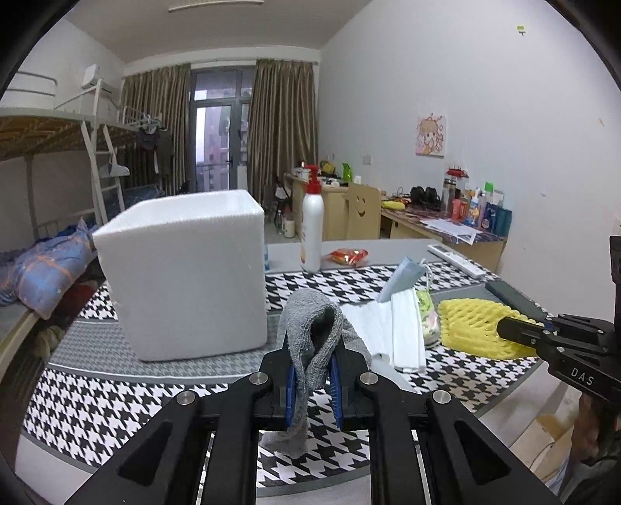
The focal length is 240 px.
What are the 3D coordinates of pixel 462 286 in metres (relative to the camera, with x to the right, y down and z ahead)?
(0.317, 0.034, 0.435)

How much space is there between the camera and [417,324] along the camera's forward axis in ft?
0.880

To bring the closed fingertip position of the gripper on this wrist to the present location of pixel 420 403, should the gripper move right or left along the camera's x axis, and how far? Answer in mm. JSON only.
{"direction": "right", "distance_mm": 36}

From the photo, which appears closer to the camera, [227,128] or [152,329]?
[152,329]

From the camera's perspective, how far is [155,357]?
220mm

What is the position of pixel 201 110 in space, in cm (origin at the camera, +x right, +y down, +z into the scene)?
(-179.9, -258.8, 291.6)

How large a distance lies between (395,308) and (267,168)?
3680 mm

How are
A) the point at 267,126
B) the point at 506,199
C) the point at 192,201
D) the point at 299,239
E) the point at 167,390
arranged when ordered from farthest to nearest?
the point at 267,126 > the point at 299,239 > the point at 506,199 > the point at 192,201 > the point at 167,390

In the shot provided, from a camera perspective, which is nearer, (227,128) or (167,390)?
(167,390)

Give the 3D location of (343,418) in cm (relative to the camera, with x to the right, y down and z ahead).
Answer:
(0.9, 4.5, 6.2)

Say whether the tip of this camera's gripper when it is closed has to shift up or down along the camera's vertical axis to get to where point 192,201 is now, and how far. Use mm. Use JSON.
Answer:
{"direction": "up", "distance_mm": 137}

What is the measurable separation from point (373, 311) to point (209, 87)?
4278 millimetres

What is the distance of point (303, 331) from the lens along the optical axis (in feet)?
0.316

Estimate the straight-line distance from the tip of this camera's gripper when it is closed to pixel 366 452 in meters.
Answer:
0.132

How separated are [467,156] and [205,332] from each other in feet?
5.099

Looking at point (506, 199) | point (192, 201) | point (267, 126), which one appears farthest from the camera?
point (267, 126)

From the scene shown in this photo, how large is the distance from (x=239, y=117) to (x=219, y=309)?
4019mm

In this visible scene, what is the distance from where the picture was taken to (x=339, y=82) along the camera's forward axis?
2.482m

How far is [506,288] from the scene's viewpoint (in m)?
0.403

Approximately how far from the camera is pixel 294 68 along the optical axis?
112.54 inches

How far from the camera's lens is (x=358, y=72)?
2002mm

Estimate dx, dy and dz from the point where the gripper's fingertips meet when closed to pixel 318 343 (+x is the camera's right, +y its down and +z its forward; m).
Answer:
(0.003, -0.003, -0.031)

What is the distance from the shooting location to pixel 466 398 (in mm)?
196

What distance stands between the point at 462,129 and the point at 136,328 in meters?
1.695

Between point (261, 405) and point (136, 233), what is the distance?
18.4 centimetres

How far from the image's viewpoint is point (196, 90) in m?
2.721

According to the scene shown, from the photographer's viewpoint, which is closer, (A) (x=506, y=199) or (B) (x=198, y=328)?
(B) (x=198, y=328)
